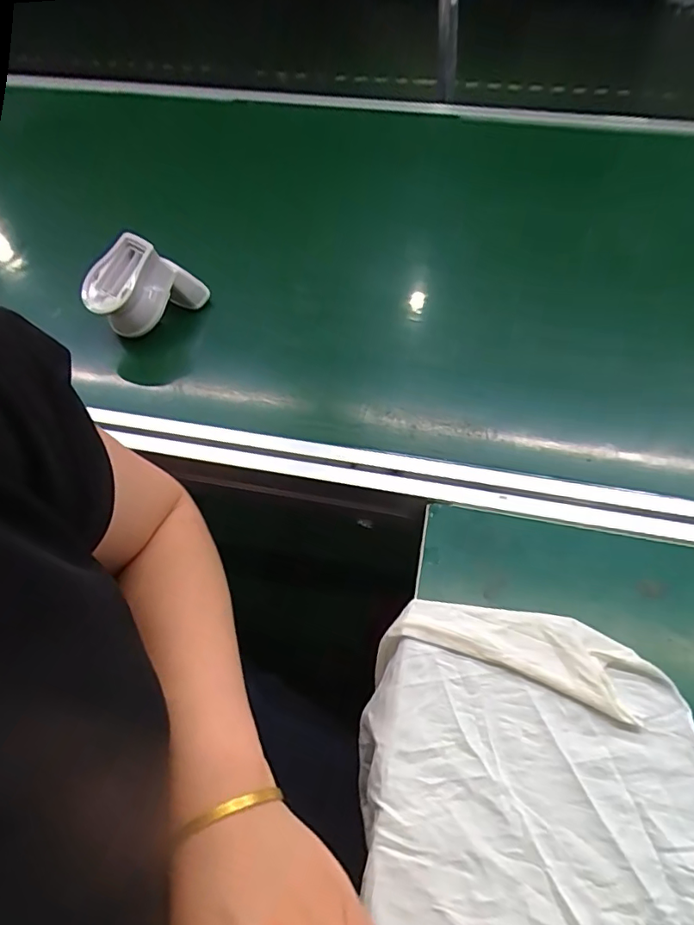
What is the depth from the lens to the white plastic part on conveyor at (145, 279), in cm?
54.7
